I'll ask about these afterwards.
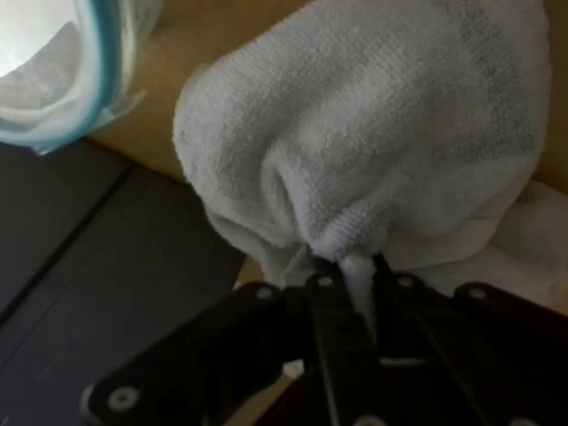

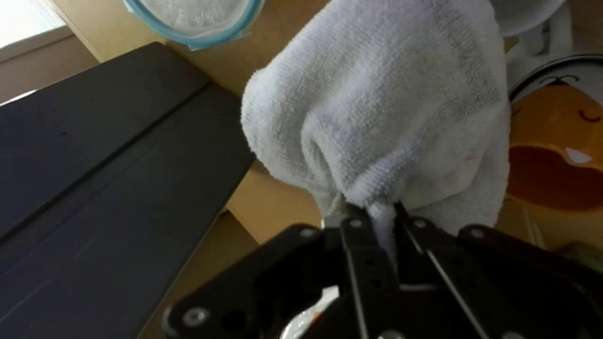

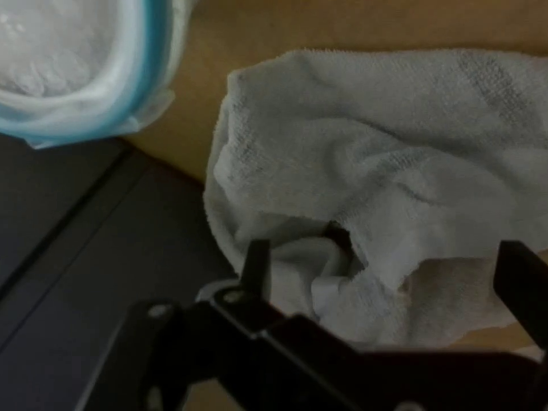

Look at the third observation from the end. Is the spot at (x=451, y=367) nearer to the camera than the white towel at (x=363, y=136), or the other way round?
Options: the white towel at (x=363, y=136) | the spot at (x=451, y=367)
the spot at (x=451, y=367)

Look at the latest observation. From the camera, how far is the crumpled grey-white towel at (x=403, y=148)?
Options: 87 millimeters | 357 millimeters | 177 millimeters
177 millimeters

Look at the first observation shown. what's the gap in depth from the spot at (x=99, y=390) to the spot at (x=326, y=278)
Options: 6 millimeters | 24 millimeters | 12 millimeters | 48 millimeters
48 millimeters

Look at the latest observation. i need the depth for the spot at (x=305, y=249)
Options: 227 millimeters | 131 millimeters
227 millimeters

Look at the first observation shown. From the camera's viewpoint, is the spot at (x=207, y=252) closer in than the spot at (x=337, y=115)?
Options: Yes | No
No

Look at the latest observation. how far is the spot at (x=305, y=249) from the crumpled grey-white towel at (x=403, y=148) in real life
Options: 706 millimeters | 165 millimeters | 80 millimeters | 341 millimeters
80 millimeters

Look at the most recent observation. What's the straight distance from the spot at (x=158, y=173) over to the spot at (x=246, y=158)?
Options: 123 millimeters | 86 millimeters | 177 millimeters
123 millimeters

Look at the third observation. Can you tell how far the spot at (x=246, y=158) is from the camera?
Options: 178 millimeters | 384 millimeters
178 millimeters

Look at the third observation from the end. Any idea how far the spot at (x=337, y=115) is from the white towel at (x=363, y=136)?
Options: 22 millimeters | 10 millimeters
10 millimeters

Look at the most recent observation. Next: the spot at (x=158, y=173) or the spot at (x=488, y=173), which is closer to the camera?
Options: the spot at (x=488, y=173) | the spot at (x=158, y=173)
the spot at (x=488, y=173)

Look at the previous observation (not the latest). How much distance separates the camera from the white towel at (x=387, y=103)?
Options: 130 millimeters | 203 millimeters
130 millimeters

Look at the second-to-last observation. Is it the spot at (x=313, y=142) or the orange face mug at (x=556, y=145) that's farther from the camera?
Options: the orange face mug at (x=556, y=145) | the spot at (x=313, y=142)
the orange face mug at (x=556, y=145)

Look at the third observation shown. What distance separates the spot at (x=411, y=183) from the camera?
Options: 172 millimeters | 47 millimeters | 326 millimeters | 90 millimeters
172 millimeters

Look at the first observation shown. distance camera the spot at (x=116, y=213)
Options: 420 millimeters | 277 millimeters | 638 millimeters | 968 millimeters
277 millimeters

